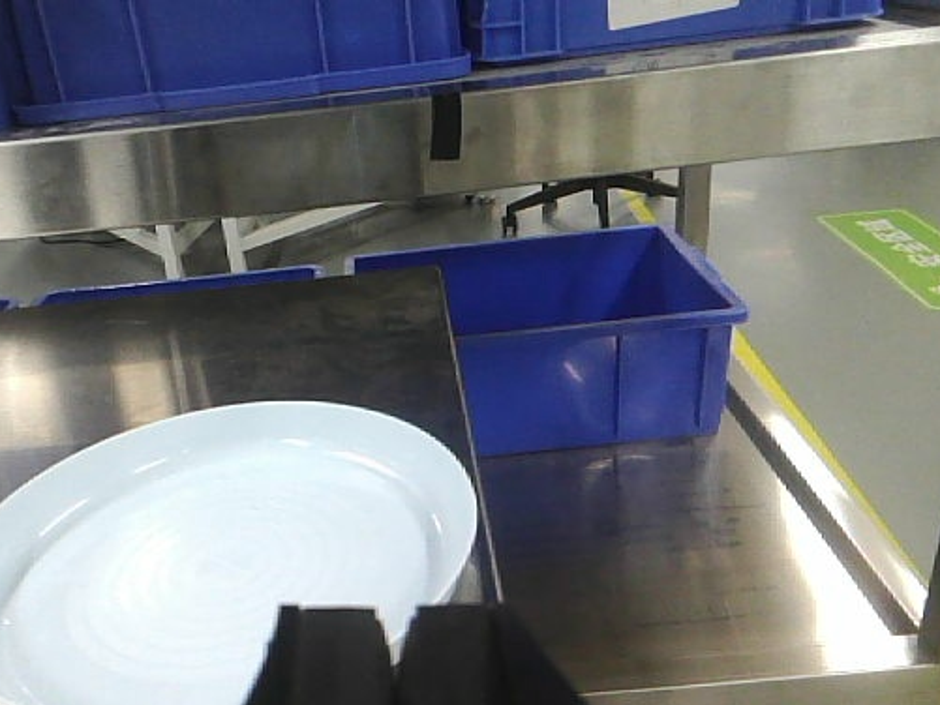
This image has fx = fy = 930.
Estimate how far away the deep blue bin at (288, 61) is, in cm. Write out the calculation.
Physical span: about 31.7 cm
Opposite edges: (25, 61), (468, 61)
Span in the image = 468 - 25 = 443 px
Depth = focal length * physical span / span in the image = 930 * 31.7 / 443 = 66.5 cm
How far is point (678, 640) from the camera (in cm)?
87.0
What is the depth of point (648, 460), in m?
1.17
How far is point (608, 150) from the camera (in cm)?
57.0
